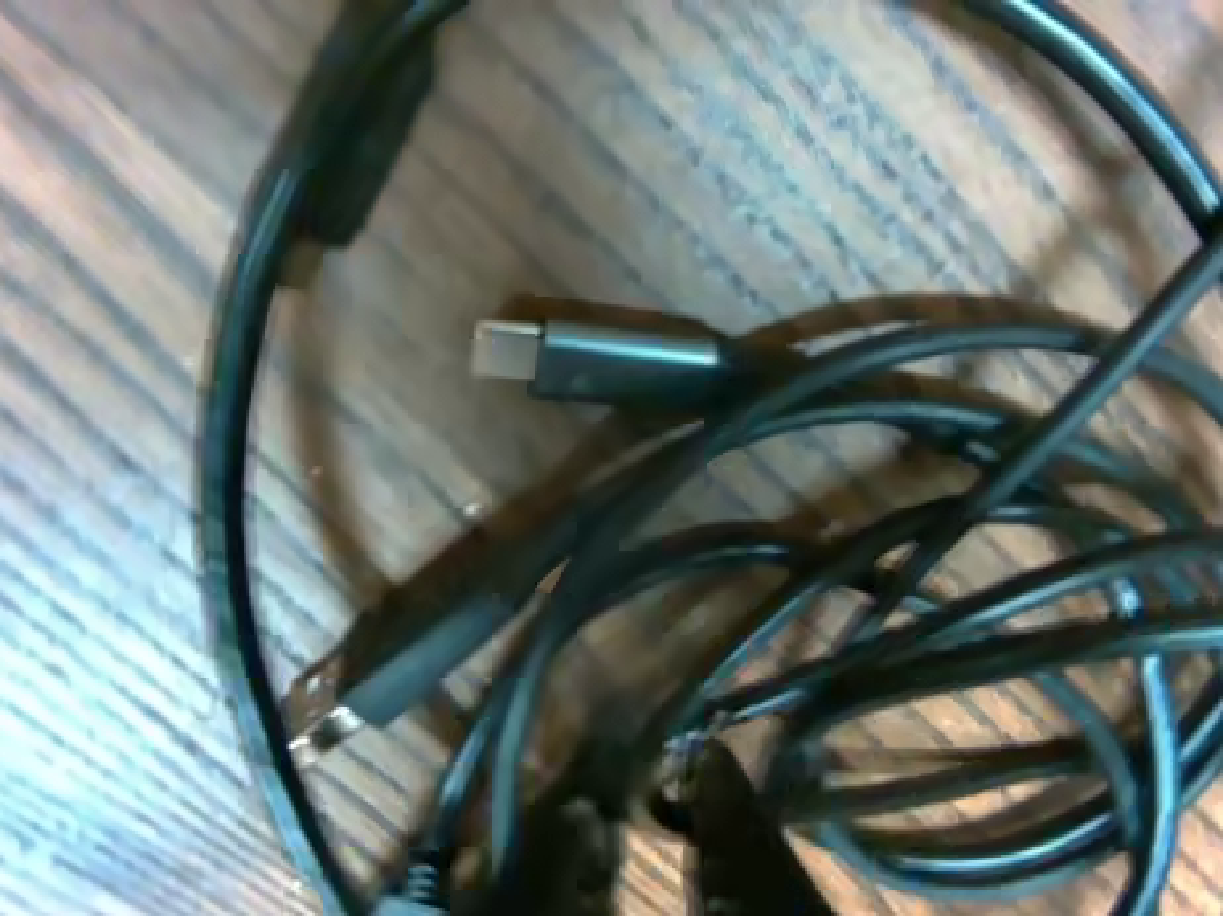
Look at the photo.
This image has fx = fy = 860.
how long is the thing, the loose plug at pixel [607, 353]
Answer in centimetres.
That's around 3.2 cm.
Tell me how far into the scene the loose plug at pixel [607, 353] sits, measured from the camera. Answer in centimetres.
It's 10.1 cm away.
